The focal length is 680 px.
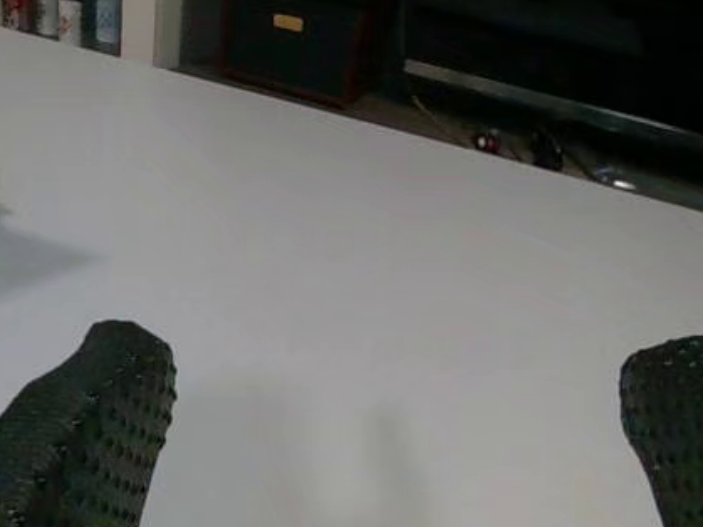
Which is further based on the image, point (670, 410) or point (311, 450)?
point (311, 450)

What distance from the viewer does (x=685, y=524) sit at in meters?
0.085

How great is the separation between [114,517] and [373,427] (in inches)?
7.81

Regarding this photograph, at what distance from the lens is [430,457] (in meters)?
0.257

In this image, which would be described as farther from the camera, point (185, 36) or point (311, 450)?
point (185, 36)

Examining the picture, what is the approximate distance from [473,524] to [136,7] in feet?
3.539

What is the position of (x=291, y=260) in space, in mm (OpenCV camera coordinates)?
(-34, -1, 383)

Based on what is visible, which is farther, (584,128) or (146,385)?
(584,128)

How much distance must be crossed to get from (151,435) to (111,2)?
1.283m

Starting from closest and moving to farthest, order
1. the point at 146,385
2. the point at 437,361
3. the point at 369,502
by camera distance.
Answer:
the point at 146,385
the point at 369,502
the point at 437,361

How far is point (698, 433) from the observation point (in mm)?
82

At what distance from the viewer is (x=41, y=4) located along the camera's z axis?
1227mm

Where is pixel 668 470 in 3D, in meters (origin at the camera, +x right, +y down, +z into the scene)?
(0.042, 0.028, 0.089)

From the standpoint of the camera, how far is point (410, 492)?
0.783 feet

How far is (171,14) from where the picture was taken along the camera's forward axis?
3.771 feet

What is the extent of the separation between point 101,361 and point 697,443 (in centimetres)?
7.3

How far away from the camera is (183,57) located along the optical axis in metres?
1.223

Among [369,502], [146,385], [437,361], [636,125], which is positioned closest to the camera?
[146,385]

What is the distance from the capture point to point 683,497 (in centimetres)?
8.5

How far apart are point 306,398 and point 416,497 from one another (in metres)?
0.063

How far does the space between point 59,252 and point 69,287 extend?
36mm

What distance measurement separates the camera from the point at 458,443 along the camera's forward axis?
268 millimetres

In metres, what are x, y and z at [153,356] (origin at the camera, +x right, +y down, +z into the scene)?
(-0.026, 0.012, 0.089)
